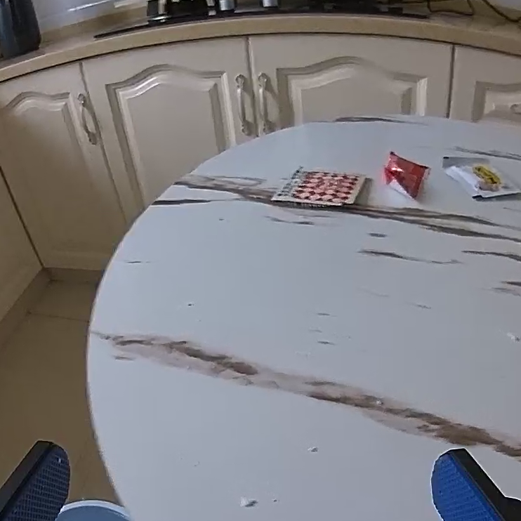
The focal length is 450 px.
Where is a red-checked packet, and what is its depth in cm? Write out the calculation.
Location: (321, 187)
Edge pixels: (282, 185), (364, 192)
Span in pixels = √((364 - 282)² + (192 - 185)²) = 82 px
Physical span ≈ 6.8 cm
Distance from the camera = focal length × physical span / span in pixels = 450 × 6.8 / 82 = 37.3 cm
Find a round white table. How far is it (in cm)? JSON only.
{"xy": [318, 338], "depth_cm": 24.4}
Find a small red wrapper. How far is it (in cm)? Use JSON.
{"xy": [406, 174], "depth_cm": 34.7}
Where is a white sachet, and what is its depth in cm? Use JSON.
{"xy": [483, 177], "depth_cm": 35.4}
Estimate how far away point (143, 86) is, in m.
0.90
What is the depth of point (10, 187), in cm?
119.6
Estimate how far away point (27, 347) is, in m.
1.27
